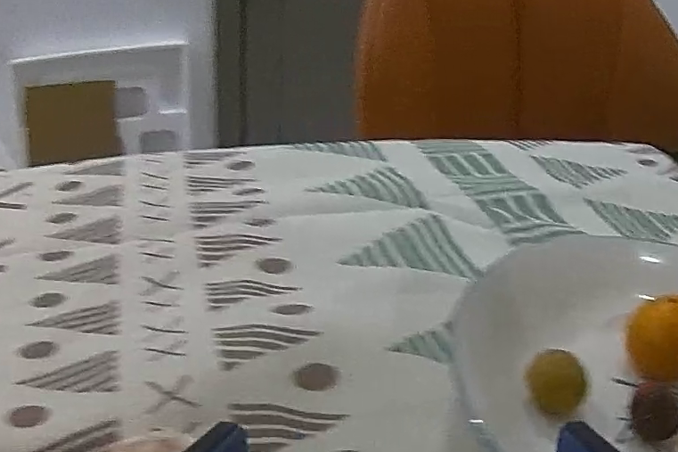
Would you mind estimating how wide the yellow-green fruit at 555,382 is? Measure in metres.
about 0.029 metres

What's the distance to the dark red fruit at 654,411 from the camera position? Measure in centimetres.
about 24.8 centimetres

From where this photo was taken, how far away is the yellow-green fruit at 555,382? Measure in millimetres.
about 264 millimetres

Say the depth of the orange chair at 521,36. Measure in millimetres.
about 788 millimetres

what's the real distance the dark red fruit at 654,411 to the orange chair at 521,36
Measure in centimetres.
about 64.7 centimetres

